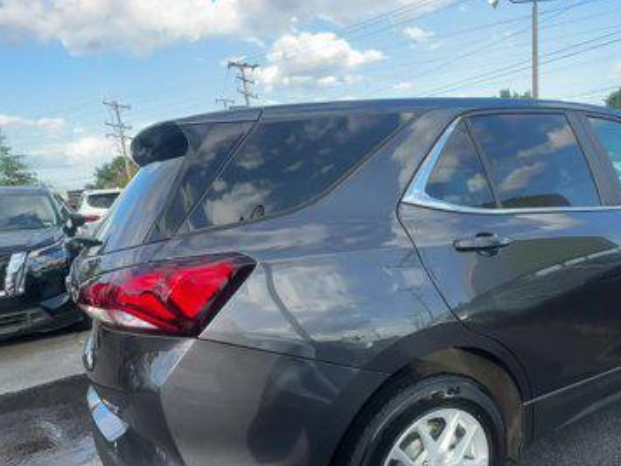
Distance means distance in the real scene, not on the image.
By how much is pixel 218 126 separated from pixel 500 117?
1219 millimetres

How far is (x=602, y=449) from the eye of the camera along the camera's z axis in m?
2.80

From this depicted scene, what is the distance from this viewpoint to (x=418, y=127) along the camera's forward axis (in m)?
2.23

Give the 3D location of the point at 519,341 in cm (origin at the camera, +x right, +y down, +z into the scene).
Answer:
(84, 44, 222)

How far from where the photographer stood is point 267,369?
68.2 inches

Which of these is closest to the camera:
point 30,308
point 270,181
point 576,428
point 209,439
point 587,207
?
point 209,439

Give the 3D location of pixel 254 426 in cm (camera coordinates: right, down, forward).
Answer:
(-17, 59, 173)

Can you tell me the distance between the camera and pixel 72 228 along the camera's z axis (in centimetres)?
551

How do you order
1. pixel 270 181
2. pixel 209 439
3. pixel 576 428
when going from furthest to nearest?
pixel 576 428 → pixel 270 181 → pixel 209 439

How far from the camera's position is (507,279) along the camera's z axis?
7.15 feet

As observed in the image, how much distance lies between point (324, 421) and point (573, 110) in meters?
2.03

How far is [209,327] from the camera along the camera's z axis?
173 cm

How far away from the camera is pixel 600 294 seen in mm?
2492

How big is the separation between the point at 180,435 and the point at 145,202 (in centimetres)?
87

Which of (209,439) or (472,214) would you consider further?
(472,214)

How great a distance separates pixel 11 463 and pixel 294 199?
260cm

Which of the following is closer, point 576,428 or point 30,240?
point 576,428

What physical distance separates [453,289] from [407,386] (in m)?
0.39

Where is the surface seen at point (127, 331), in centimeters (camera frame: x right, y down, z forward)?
(-57, 32, 186)

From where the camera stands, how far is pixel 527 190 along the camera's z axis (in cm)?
244

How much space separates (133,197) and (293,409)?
1093 millimetres

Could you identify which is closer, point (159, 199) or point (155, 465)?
point (155, 465)

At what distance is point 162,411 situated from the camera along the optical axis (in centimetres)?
173
